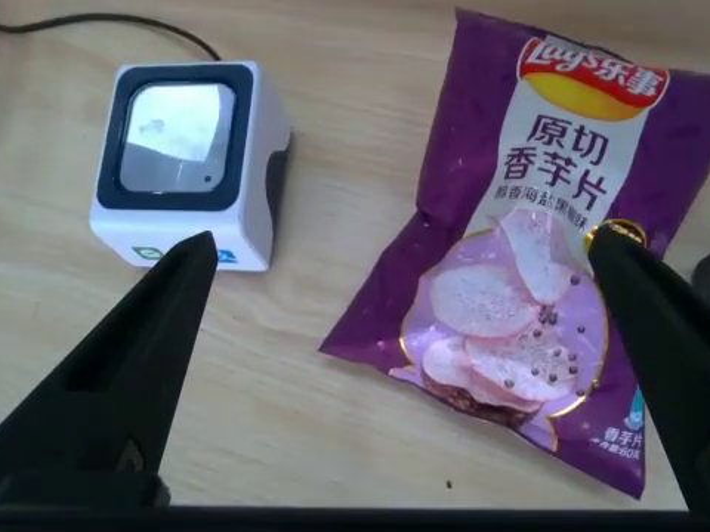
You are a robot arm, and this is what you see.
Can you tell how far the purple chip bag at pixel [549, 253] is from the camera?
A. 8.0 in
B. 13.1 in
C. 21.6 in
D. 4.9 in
A
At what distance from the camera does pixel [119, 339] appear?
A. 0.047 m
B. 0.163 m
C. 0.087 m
C
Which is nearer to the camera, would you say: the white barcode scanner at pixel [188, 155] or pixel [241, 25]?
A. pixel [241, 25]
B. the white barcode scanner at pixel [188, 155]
B
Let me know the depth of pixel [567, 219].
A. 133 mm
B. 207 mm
B
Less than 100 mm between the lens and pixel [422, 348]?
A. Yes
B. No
B
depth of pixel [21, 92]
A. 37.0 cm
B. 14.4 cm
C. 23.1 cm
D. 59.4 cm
A
